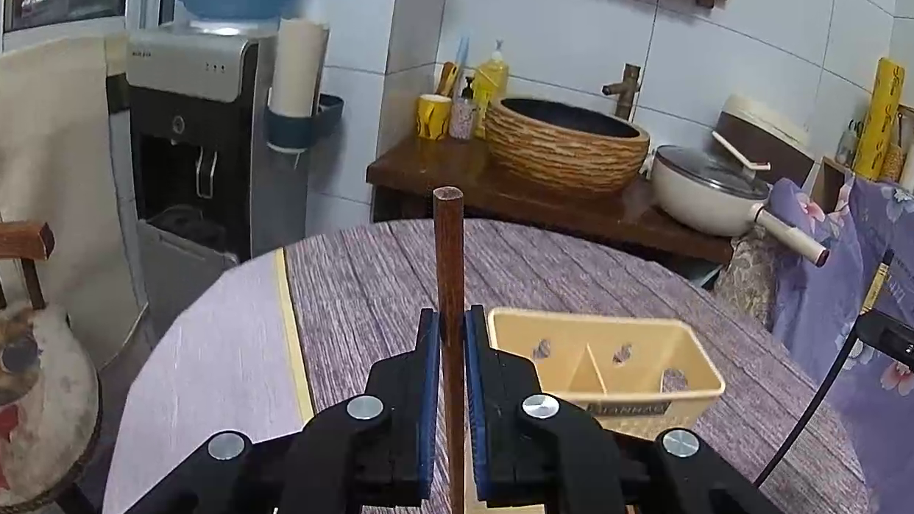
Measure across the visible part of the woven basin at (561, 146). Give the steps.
True span ≈ 34.2 cm
Edge pixels: (485, 128), (640, 167)
Span in the image = √((640 − 485)² + (167 − 128)²) = 160 px
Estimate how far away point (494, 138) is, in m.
0.951
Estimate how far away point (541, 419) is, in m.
0.072
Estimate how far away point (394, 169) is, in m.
0.913
